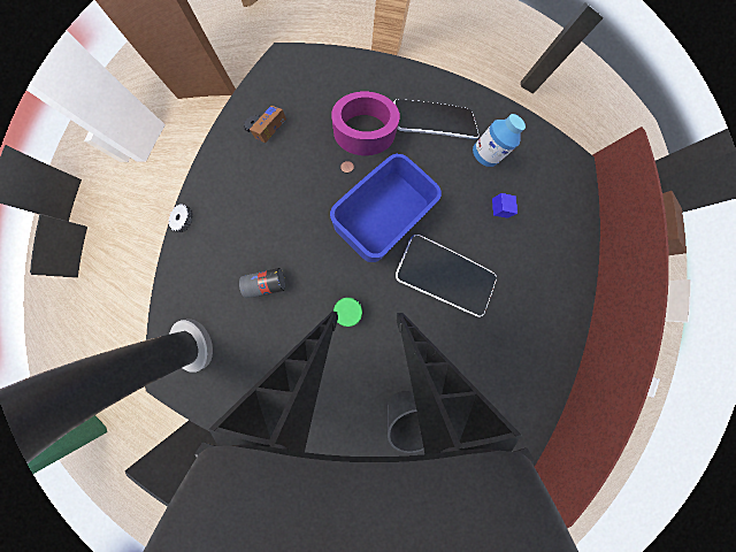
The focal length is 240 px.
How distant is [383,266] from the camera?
13.89 inches

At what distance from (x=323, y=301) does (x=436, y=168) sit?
0.281 metres

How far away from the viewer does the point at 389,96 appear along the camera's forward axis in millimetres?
369

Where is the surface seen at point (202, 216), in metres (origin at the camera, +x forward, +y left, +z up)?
(0.341, 0.284, 0.102)

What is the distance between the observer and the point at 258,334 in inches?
13.31

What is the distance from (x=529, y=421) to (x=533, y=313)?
231 mm

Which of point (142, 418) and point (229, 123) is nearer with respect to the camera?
point (229, 123)

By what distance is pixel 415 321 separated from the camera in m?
0.351

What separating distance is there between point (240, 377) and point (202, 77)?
151.8 centimetres

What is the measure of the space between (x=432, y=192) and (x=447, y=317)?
0.188 m

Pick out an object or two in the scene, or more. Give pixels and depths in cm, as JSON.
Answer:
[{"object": "cube", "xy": [504, 205], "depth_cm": 33.7}, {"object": "bin", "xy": [384, 207], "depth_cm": 35.4}, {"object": "cup", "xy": [405, 426], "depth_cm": 31.6}, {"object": "cylinder", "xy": [349, 312], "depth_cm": 32.1}, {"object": "phone", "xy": [445, 275], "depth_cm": 34.9}, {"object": "battery", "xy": [262, 283], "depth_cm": 31.0}]

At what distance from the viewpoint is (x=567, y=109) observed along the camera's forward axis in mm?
1112

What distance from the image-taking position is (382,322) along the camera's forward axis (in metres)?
0.349

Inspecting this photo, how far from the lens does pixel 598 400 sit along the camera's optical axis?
27.7 centimetres

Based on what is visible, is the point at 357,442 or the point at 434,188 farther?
the point at 357,442

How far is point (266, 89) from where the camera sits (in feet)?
1.177

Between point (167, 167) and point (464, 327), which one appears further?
point (167, 167)

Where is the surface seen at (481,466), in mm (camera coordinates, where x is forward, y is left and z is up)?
(29, -19, -32)
